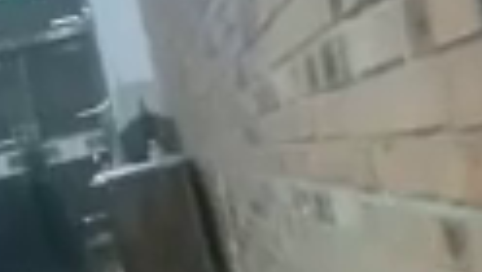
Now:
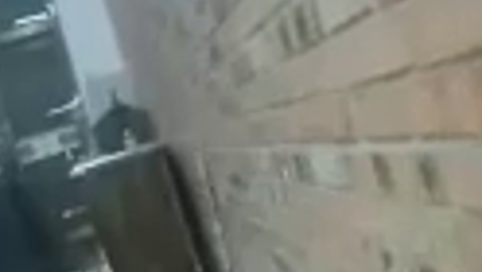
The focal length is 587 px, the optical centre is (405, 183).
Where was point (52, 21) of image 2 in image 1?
[86, 24]
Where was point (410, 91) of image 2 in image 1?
[442, 151]
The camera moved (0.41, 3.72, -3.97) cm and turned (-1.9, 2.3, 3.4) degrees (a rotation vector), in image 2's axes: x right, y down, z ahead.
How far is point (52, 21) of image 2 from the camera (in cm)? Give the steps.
Same point in image 1: (86, 24)
Lens distortion: too large to triangulate
Depth ≈ 478.8 cm
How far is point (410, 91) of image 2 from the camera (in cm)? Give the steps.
Same point in image 1: (442, 151)
Lens distortion: small
Corrected for the turn = (442, 151) rotated by (1.9, -2.3, -3.4) degrees = (416, 130)
Shift in y = 130 - 91 = 39 px
Pixels from centre = 130 - 183 = -53 px
Depth = (focal length * move down - pixels from centre * move ahead) / shift = (587 * 3.72 - (-53) * (-3.97)) / 39 = (2183.64 - 210.41) / 39 = 1973.23 / 39 = 50.6 cm
